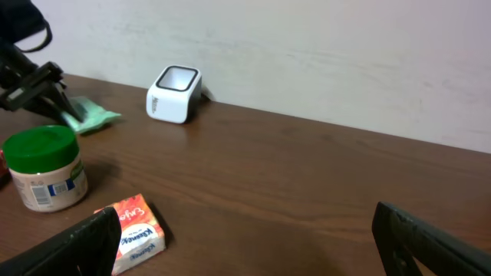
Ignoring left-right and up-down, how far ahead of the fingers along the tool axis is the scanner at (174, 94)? 40 cm
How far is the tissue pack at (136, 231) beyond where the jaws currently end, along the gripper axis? 11 cm
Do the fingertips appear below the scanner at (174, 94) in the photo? Yes
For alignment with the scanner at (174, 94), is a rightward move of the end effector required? No
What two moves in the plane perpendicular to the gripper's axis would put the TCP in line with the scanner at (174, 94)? 14 cm to the left / 6 cm down
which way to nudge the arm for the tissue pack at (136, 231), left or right Left
